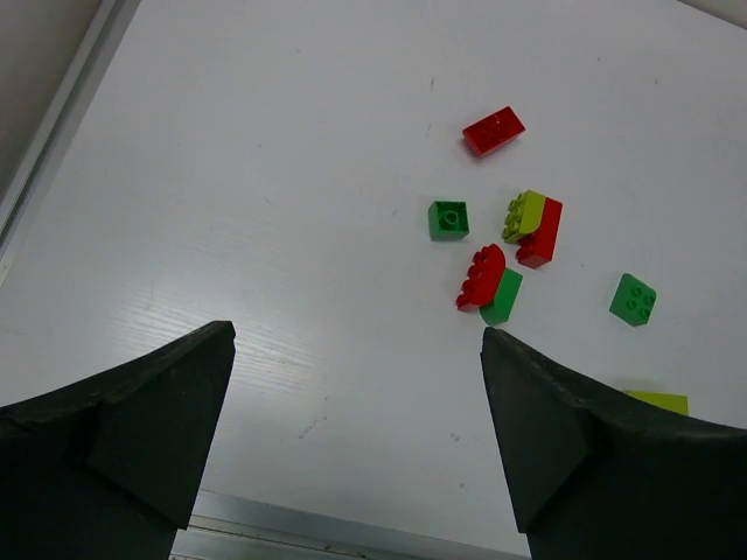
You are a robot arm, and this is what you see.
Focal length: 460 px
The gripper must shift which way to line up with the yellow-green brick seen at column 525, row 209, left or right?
The yellow-green brick seen at column 525, row 209 is positioned to the gripper's right.
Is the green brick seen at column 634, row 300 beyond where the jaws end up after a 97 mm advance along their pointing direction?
Yes
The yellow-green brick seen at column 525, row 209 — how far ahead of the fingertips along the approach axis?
Depth-wise, along the approach, the yellow-green brick seen at column 525, row 209 lies in front of the fingers by 251 mm.
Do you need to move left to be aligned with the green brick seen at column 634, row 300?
No
